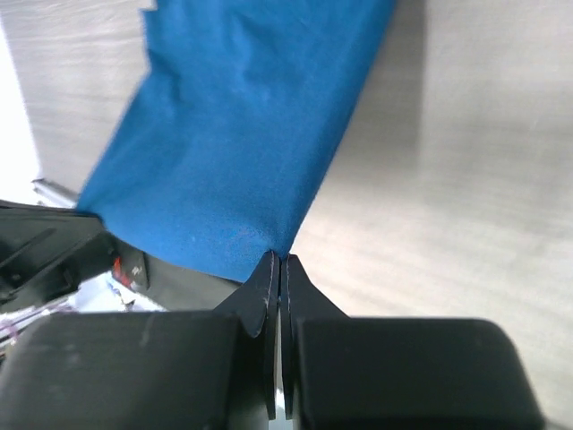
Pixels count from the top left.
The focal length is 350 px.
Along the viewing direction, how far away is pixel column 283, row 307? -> Pixel column 283, row 307 appears at a camera distance of 8.6 centimeters.
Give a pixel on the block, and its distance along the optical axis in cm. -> I can't tell, because I don't see any block.
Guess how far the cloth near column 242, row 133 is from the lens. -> The estimated depth of the cloth near column 242, row 133 from the camera is 27.0 centimeters.
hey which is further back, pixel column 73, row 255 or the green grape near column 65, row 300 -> I can't answer that: there isn't a green grape in the photo.
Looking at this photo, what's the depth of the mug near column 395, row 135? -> I don't see a mug.
